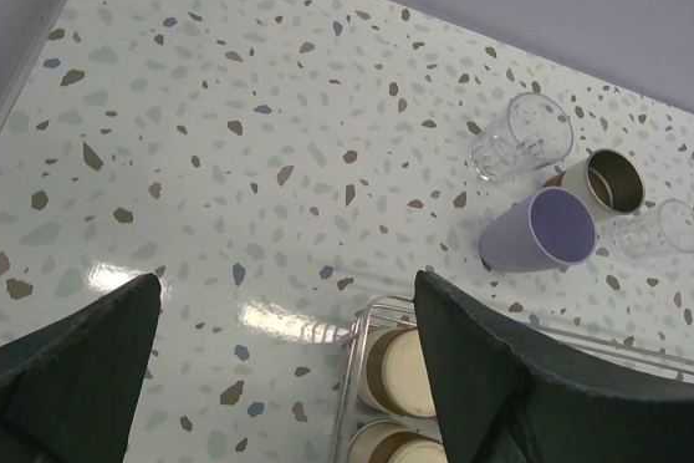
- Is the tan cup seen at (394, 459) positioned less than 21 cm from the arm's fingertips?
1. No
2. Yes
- 1
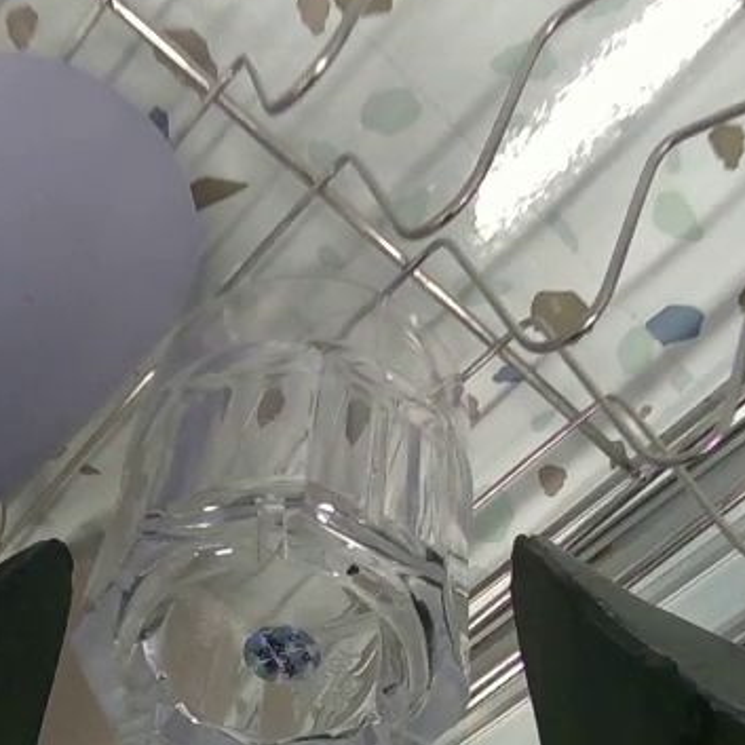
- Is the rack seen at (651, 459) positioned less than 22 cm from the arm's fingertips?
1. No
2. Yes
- 2
